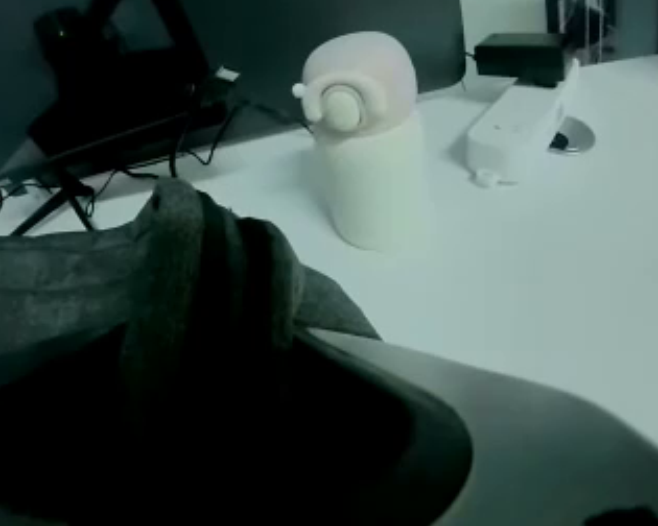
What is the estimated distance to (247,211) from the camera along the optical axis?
0.286 meters

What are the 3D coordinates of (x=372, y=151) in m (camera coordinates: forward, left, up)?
(0.166, -0.025, 0.057)

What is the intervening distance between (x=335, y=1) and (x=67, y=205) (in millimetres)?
446

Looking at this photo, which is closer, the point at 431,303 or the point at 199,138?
the point at 431,303

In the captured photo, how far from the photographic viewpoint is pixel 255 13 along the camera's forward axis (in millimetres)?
245

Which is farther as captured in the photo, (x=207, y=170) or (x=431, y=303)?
(x=207, y=170)

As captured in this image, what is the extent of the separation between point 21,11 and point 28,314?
0.248m

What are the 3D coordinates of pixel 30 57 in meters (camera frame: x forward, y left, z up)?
(0.132, 0.220, 0.152)

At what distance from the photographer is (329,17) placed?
0.258 meters

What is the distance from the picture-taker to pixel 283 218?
0.902ft

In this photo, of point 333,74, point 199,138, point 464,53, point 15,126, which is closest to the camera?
point 333,74

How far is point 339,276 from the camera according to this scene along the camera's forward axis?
23.0 centimetres

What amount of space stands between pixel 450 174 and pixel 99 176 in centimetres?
47.5

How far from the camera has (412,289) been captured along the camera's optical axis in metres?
0.215

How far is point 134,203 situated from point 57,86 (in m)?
0.191

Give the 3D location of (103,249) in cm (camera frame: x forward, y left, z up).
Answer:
(22.0, 18.5, 0.3)

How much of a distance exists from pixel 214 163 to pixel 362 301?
0.829 ft

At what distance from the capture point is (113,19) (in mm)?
132

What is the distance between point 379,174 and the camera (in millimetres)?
180

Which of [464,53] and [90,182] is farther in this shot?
[90,182]

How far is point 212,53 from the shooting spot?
0.888 ft

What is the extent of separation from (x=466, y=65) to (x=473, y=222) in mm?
198

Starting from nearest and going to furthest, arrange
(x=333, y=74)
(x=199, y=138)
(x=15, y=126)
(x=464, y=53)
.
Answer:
1. (x=333, y=74)
2. (x=15, y=126)
3. (x=464, y=53)
4. (x=199, y=138)
